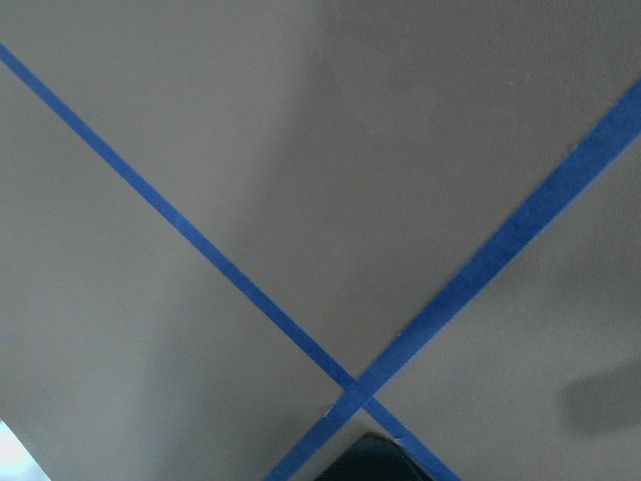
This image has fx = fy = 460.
[INFO] depth reading for the surface at (76, 231): 12 in
[INFO] camera range to the surface at (338, 422): 9 in
[INFO] the surface at (637, 441) observed depth: 6 in
[INFO] proximity winner the surface at (129, 433) vs the surface at (521, 448): the surface at (521, 448)
[INFO] the surface at (58, 343) depth value: 14 in
[INFO] the surface at (197, 420) camera depth: 12 in
[INFO] spatial distance the surface at (129, 433) to the surface at (338, 422): 8 in
